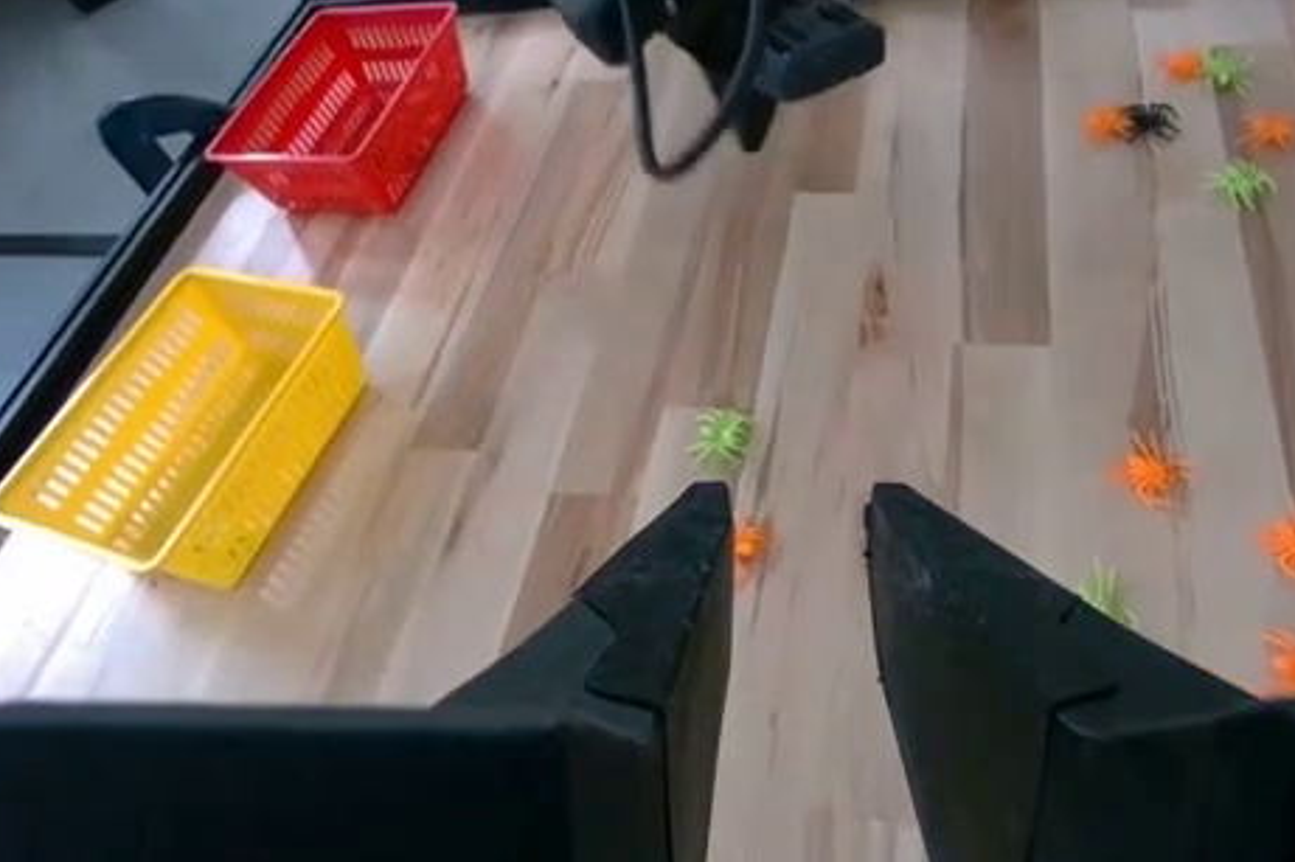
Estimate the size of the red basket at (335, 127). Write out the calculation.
Physical span: about 16.1 cm
Edges: (284, 206), (420, 6)
Apparent span = sqrt((420 - 284)^2 + (206 - 6)^2) = 242 px
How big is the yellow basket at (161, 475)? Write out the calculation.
Physical span: about 15.7 cm
Edges: (105, 553), (284, 285)
Apparent span = sqrt((284 - 105)^2 + (553 - 285)^2) = 322 px
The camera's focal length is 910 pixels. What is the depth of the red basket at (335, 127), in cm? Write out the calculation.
Distance = focal length * physical span / apparent span = 910 * 16.1 / 242 = 60.5 cm
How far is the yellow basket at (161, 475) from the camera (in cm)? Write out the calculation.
Distance = focal length * physical span / apparent span = 910 * 15.7 / 322 = 44.4 cm
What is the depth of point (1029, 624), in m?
0.070
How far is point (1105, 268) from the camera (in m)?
0.437
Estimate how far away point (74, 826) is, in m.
0.035
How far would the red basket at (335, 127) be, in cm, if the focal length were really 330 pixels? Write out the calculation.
Distance = focal length * physical span / apparent span = 330 * 16.1 / 242 = 22.0 cm
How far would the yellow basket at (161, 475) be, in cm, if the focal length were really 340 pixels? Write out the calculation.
Distance = focal length * physical span / apparent span = 340 * 15.7 / 322 = 16.6 cm
